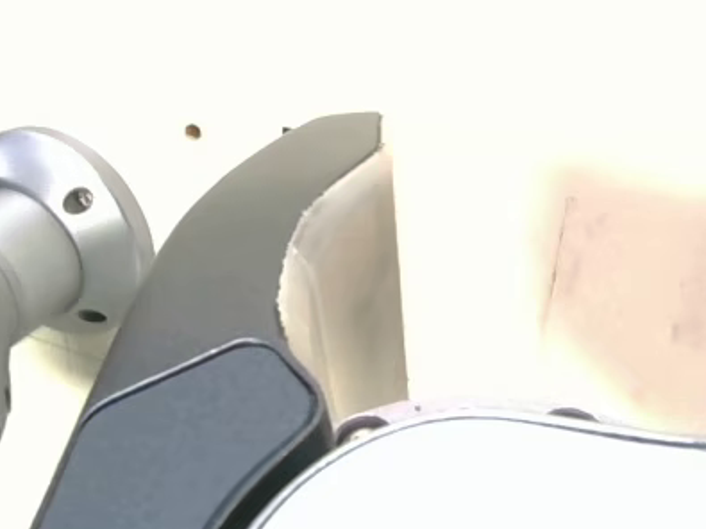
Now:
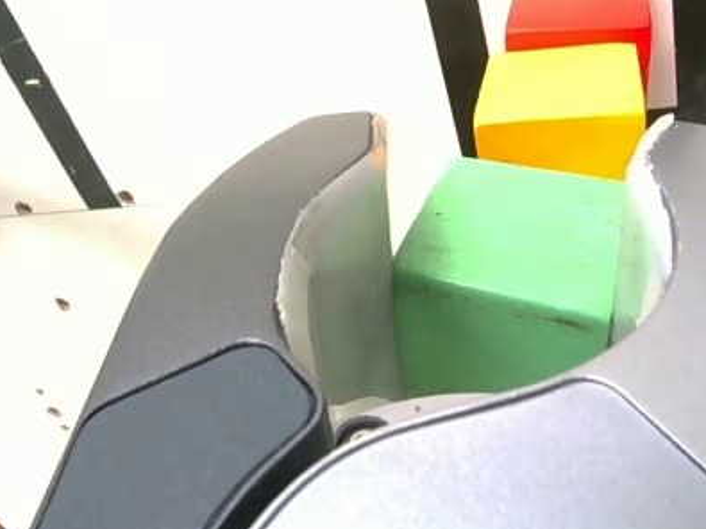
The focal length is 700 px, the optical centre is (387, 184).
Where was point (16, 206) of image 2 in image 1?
hidden
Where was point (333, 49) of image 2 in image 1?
[634, 416]
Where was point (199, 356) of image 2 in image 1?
on the gripper
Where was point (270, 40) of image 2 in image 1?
[577, 384]
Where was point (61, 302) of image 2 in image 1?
hidden
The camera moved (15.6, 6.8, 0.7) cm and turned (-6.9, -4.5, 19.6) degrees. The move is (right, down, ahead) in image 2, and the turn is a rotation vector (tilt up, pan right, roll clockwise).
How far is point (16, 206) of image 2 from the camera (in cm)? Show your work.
Same point in image 1: hidden, so can't triangulate
Depth by eye ≈ 35.2 cm
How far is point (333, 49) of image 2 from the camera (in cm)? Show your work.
Same point in image 1: (634, 416)
Lens distortion: small
Corrected for the turn = (634, 416) rotated by (6.9, 4.5, -19.6) degrees = (741, 228)
Disparity in x = 741 - 333 = 408 px
Pixels from centre = 741 - 387 = 354 px
Depth = (focal length · move right - pixels from centre · move ahead) / disparity = (700 · 15.6 - 354 · 0.7) / 408 = (10920 - 247.8) / 408 = 10672.2 / 408 = 26.2 cm
